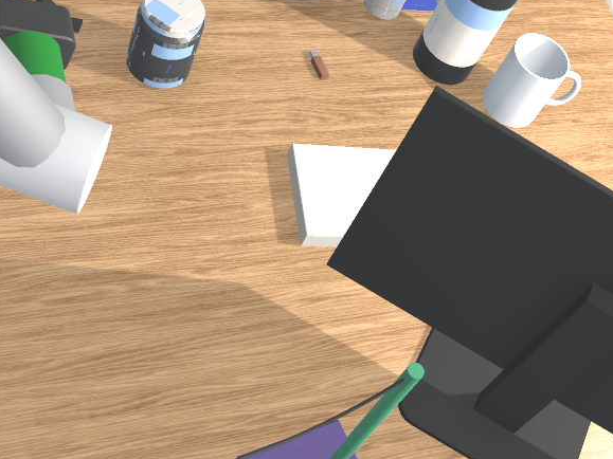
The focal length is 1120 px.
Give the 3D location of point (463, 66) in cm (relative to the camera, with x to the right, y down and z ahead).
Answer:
(21.4, -22.4, 152.1)

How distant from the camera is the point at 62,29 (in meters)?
1.221

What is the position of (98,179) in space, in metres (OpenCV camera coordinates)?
(-0.240, -0.058, 1.308)

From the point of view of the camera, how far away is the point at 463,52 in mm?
1495

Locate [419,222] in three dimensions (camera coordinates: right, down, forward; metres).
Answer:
(0.115, -0.007, 1.128)

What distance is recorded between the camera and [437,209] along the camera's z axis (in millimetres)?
1103

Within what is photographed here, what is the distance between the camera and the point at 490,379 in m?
1.308

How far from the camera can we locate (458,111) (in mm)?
996

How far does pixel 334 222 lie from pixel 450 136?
34.1cm

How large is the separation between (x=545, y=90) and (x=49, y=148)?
2.291 ft

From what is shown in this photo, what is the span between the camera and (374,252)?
3.923 ft

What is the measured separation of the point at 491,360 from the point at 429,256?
0.164 metres

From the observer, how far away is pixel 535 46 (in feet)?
4.990

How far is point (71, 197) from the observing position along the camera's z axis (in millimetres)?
1111

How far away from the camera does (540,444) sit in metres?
1.281

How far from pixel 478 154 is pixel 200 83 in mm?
511
